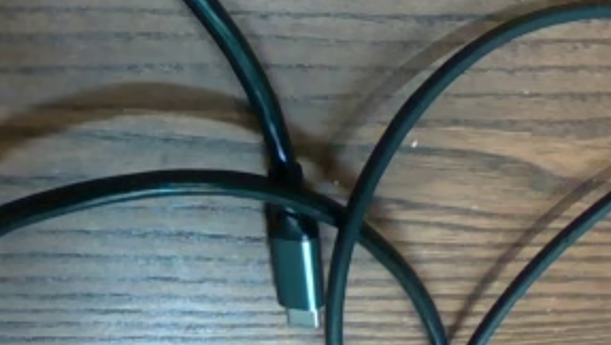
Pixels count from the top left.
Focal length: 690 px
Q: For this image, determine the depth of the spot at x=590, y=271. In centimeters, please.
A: 18.8 cm
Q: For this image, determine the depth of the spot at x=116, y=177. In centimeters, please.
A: 13.5 cm
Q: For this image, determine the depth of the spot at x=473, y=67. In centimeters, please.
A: 14.8 cm
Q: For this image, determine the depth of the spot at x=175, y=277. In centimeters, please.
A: 15.6 cm
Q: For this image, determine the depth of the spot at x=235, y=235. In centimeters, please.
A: 15.4 cm
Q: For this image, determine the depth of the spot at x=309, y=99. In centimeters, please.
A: 14.3 cm
